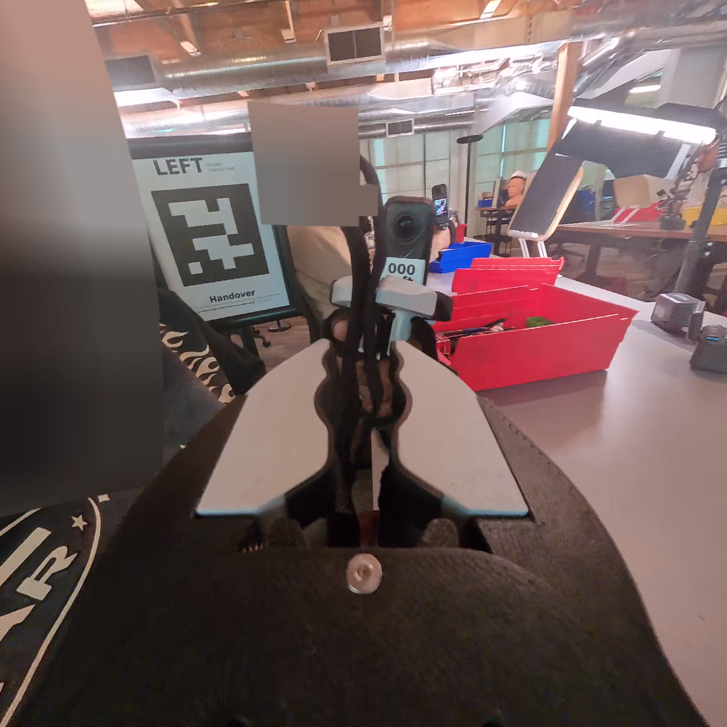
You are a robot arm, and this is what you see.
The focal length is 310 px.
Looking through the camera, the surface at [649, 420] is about 0.391 m away.
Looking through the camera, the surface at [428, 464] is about 0.073 m away.
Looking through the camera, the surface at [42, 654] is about 0.162 m away.
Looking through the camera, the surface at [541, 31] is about 3.586 m away.
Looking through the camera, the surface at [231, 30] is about 3.848 m away.
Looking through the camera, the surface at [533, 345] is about 0.445 m away.
